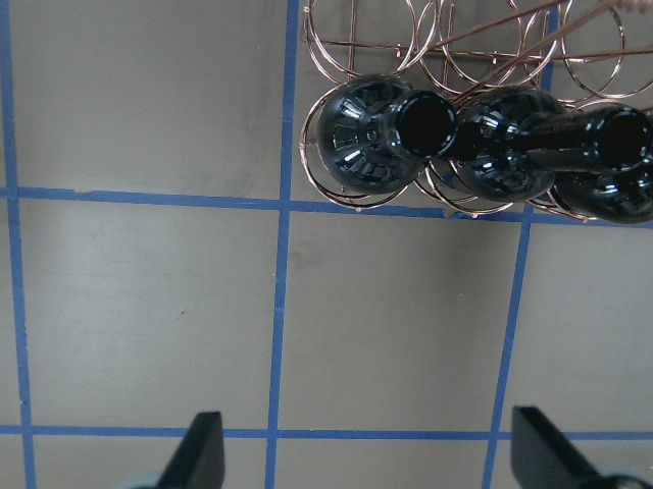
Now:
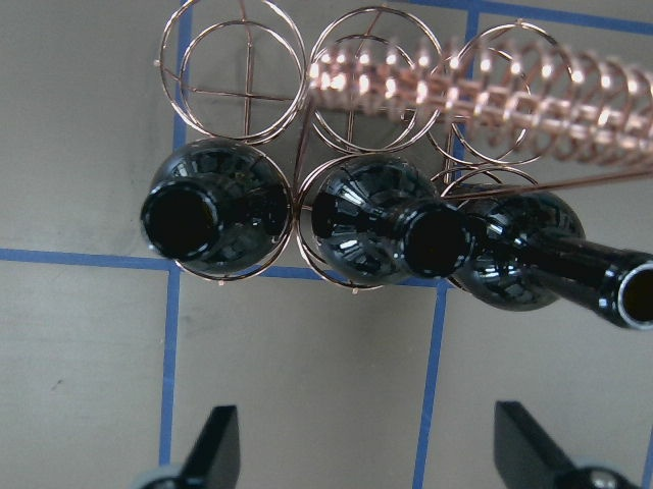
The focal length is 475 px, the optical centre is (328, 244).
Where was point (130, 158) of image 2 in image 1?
[244, 106]
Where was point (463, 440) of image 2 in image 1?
[541, 362]
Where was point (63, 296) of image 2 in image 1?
[186, 235]
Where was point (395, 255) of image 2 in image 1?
[583, 154]
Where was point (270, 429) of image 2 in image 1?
[369, 353]
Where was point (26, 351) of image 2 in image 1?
[152, 286]
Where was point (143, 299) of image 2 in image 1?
[256, 236]
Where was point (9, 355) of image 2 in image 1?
[138, 289]
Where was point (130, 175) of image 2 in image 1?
[244, 122]
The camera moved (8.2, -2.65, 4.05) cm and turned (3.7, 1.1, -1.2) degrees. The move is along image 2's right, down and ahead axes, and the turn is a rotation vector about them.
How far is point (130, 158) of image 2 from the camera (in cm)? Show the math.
Match in image 1: (244, 106)
Lens distortion: small
Corrected for the turn = (244, 106) rotated by (-3.7, -1.1, 1.2) degrees = (239, 136)
Parallax in x = 239 − 130 = 109 px
Pixels from centre = 239 − 328 = -89 px
Depth = (focal length × move right − pixels from centre × move ahead) / parallax = (475 × 8.2 − (-89) × 4.05) / 109 = (3895 − (-360.45)) / 109 = 4255.45 / 109 = 39.0 cm
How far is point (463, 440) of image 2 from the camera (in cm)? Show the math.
Match in image 1: (541, 362)
Lens distortion: small
Corrected for the turn = (541, 362) rotated by (-3.7, -1.1, 1.2) degrees = (531, 398)
Parallax in x = 531 − 463 = 68 px
Pixels from centre = 531 − 328 = 203 px
Depth = (focal length × move right − pixels from centre × move ahead) / parallax = (475 × 8.2 − 203 × 4.05) / 68 = (3895 − 822.15) / 68 = 3072.85 / 68 = 45.2 cm
